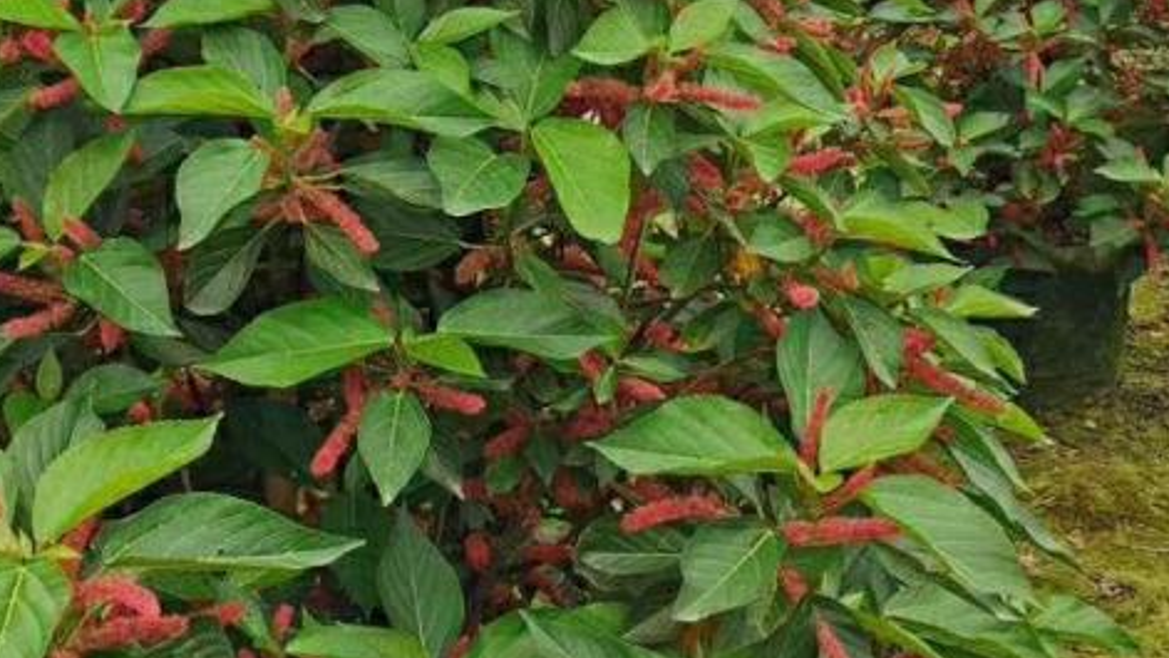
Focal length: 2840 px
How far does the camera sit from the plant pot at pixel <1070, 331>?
366.7 cm

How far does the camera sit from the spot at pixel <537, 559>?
214.9 cm

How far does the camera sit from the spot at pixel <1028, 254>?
356.4 cm

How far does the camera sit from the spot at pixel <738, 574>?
196.1 cm

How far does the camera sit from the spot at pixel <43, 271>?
207.3 cm

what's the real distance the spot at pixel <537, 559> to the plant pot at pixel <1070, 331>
170.4 cm

